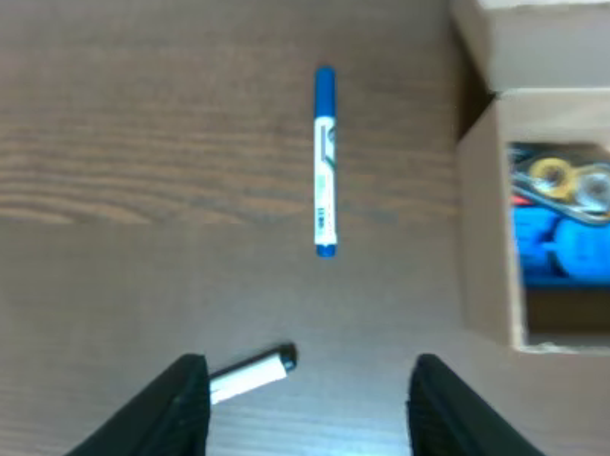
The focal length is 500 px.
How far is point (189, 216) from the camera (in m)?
0.371
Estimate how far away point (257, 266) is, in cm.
36.2
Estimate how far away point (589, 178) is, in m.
0.320
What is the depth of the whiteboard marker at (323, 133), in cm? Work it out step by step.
Real span ≈ 14.3 cm
Edge pixels: (323, 67), (325, 257)
Span in pixels = sqrt((325 - 323)^2 + (257 - 67)^2) = 190 px
Depth = focal length * real span / span in pixels = 500 * 14.3 / 190 = 37.6 cm
